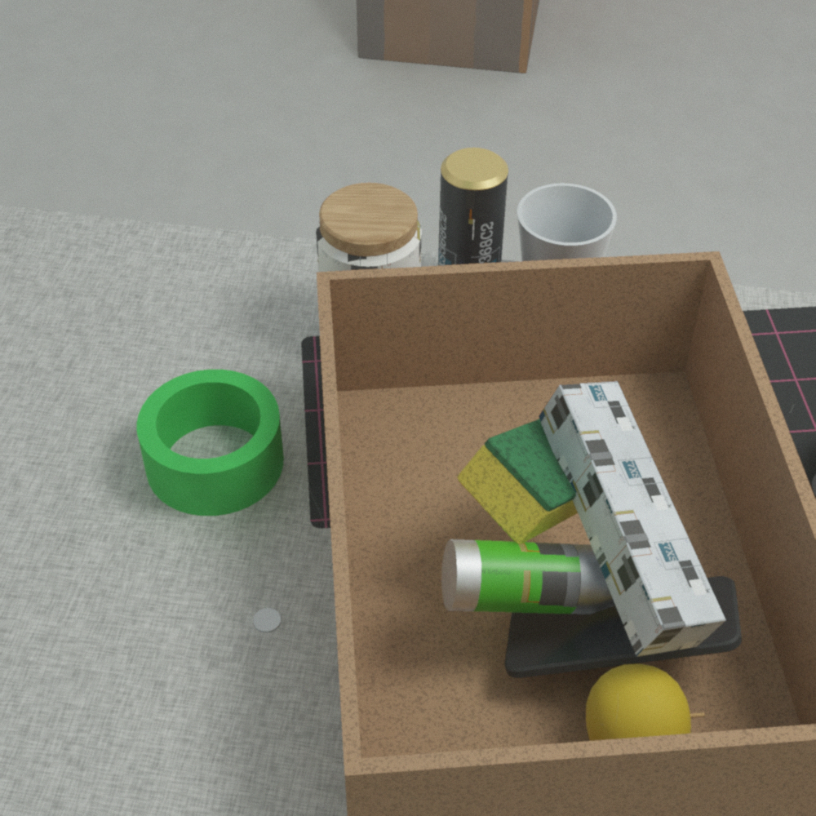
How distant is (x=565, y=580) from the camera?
80.2 centimetres

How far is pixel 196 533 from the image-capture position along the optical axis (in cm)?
93.4

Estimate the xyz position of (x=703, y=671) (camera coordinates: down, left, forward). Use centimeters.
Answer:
(17.4, -19.5, 85.3)

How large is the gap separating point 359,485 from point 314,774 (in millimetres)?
232

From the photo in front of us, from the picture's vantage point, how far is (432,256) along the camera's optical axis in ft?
3.758

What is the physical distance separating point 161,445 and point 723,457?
0.410 m

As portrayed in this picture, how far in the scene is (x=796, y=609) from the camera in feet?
2.698

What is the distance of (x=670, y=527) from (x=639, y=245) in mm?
1515

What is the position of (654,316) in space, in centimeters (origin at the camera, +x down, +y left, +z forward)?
(-7.1, -18.9, 99.7)

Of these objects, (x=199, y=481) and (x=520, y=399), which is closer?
(x=199, y=481)

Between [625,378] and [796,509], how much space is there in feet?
0.829

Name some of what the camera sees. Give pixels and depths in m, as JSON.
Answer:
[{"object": "bottle", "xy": [523, 578], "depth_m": 0.797}, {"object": "sponge", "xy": [520, 482], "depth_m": 0.802}]

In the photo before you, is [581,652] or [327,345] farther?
[327,345]

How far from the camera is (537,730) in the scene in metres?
0.823

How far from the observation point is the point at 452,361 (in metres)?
1.014

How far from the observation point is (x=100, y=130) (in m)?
2.467

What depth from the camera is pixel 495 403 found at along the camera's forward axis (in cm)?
101.9

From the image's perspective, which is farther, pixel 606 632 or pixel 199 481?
pixel 199 481
